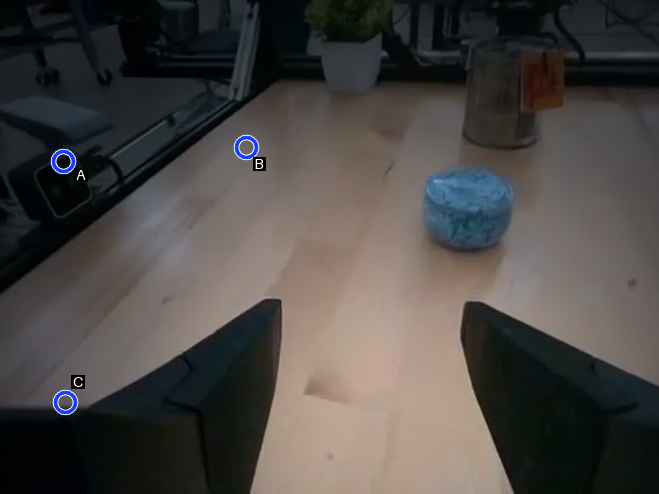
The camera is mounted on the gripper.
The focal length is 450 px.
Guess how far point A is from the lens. ~35.5 centimeters.
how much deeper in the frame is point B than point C ~25.8 centimeters.
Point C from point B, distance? ~32.2 centimeters.
